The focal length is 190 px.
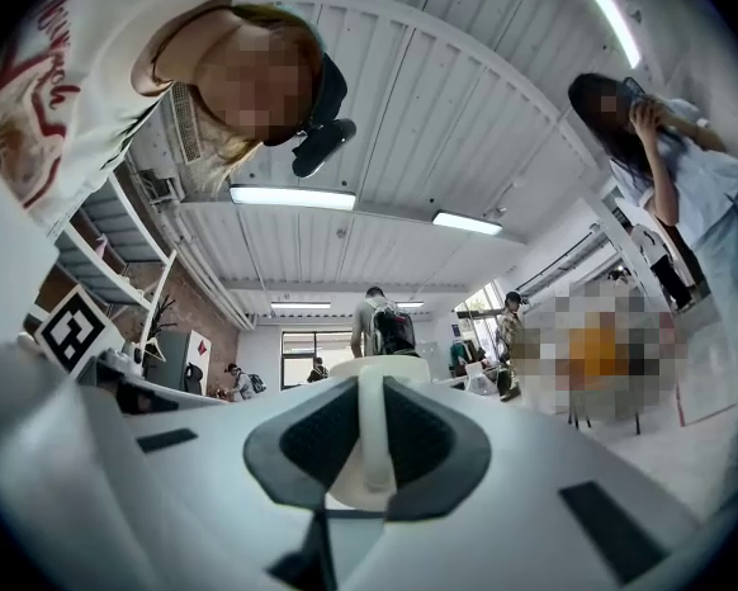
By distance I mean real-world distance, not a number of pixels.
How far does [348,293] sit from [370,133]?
9.576ft

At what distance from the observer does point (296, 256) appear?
118.81 inches

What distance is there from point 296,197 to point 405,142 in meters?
1.250

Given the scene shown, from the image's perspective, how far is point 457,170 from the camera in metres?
1.934

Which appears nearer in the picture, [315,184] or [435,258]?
[315,184]

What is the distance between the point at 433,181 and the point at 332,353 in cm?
467.5

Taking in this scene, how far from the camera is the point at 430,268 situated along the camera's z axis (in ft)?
12.702

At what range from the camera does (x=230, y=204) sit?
174.9 cm

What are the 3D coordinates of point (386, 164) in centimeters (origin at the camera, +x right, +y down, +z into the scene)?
(18.9, -143.0, 182.2)

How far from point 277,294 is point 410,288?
9.862 feet

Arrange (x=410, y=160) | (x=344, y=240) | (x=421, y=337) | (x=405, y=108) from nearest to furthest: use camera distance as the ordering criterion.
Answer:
1. (x=405, y=108)
2. (x=410, y=160)
3. (x=344, y=240)
4. (x=421, y=337)

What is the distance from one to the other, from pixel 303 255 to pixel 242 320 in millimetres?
2633

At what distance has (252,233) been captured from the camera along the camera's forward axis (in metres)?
2.423

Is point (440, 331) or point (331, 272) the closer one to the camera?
point (331, 272)

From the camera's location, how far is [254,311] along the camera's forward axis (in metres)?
4.588

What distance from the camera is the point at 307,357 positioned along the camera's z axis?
198.28 inches

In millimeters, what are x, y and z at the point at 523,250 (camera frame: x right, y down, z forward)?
(3411, -949, 3500)

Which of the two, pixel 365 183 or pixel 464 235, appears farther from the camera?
pixel 464 235

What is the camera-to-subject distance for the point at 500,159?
177.2 cm

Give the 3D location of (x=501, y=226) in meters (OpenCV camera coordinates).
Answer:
(1.945, -0.988, 2.373)

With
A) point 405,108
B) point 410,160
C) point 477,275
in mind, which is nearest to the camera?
point 405,108

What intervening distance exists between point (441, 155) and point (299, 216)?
189.3 centimetres

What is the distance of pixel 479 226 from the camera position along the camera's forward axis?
7.676 ft
